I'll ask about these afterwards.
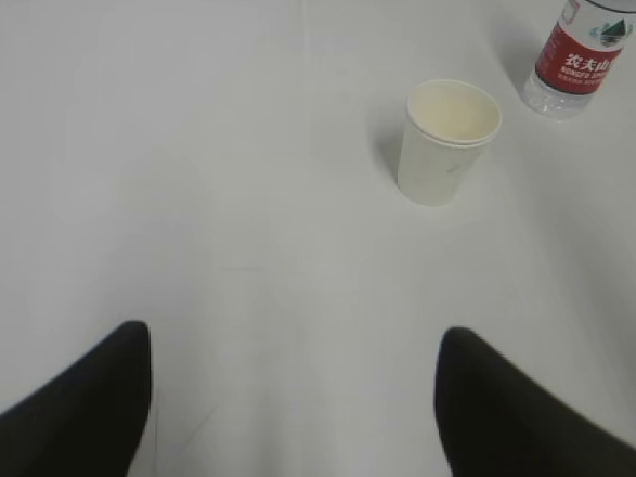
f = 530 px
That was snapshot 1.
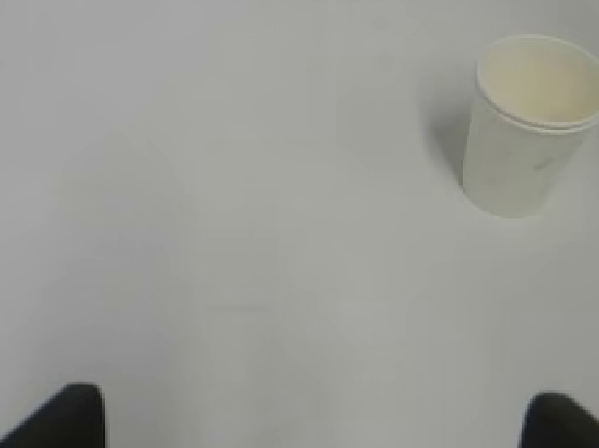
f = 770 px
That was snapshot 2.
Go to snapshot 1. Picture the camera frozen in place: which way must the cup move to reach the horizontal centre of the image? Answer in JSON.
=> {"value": "left"}
